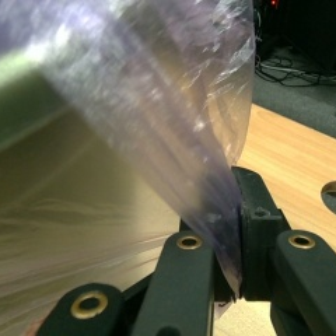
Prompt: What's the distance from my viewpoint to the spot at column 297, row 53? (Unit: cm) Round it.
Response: 191 cm

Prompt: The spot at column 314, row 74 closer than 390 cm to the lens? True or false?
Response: true

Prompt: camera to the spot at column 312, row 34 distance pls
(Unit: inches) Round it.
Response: 61 in

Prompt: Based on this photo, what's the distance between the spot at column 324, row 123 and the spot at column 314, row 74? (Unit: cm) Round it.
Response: 48 cm

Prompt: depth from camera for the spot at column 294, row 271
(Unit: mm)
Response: 58 mm

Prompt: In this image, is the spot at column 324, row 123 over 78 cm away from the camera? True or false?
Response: true

